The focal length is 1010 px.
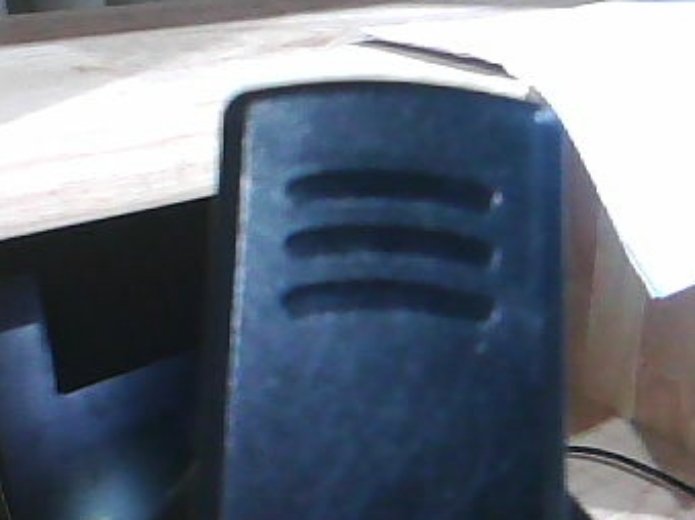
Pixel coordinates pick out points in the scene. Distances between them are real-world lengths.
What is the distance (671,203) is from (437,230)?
12.40 inches

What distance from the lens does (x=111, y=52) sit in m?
0.45

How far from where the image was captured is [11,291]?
0.56 metres

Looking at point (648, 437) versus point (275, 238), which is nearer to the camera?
point (275, 238)

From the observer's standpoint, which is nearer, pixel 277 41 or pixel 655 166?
pixel 655 166

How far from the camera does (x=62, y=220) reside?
0.30 m

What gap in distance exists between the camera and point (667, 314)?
0.74 metres

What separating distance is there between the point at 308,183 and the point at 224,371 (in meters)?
0.02

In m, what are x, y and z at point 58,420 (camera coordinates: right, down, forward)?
(-0.165, 0.092, 0.586)

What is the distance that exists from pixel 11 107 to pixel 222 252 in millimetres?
294

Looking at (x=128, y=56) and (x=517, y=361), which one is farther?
(x=128, y=56)

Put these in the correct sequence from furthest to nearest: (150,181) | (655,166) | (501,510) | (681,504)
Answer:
1. (681,504)
2. (655,166)
3. (150,181)
4. (501,510)

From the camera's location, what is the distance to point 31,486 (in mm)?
586

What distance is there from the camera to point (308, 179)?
9.1 centimetres

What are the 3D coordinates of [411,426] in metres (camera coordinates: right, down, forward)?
(0.005, 0.014, 0.086)

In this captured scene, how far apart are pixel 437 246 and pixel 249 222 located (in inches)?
0.66

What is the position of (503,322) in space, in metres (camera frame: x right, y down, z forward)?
(0.014, 0.005, 0.089)

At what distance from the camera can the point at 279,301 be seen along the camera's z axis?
88mm

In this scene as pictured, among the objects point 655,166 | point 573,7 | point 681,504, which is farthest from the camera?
point 681,504

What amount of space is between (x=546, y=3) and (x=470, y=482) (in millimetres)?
536

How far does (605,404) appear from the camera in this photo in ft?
2.66

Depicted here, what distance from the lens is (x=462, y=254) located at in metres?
0.09
